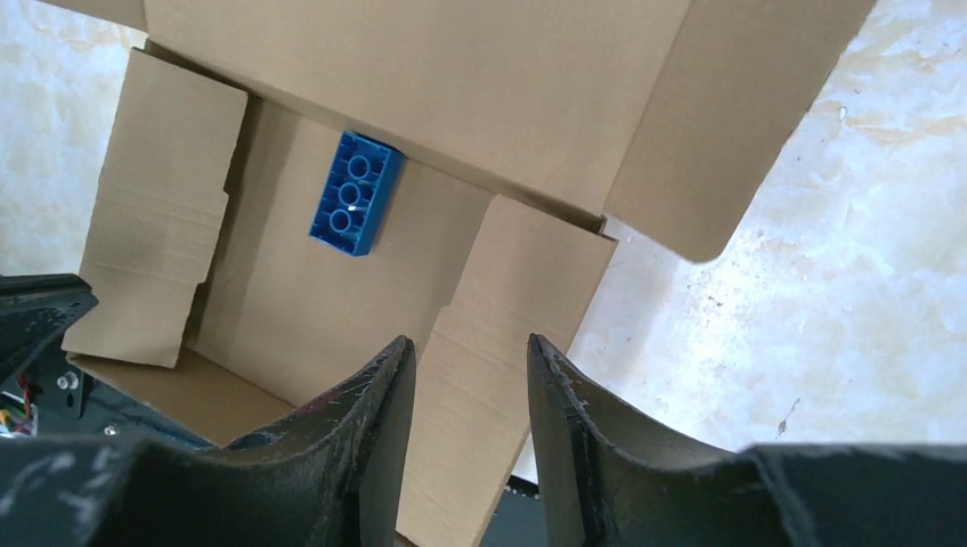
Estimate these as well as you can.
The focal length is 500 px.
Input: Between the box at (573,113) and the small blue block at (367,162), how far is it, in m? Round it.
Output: 0.13 meters
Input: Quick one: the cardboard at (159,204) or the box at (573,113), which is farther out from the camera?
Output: the cardboard
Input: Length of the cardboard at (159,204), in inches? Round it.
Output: 7 inches
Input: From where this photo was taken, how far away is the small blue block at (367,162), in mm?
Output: 272 millimeters
